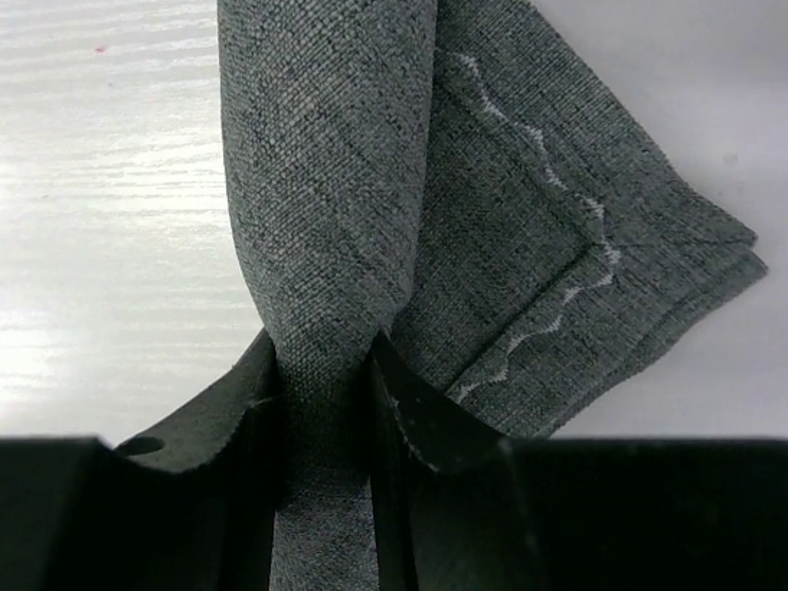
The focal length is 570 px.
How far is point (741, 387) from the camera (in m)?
0.147
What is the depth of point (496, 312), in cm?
14.8
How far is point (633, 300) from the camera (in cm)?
14.2
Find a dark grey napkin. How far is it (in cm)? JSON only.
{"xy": [441, 183], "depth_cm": 14.0}
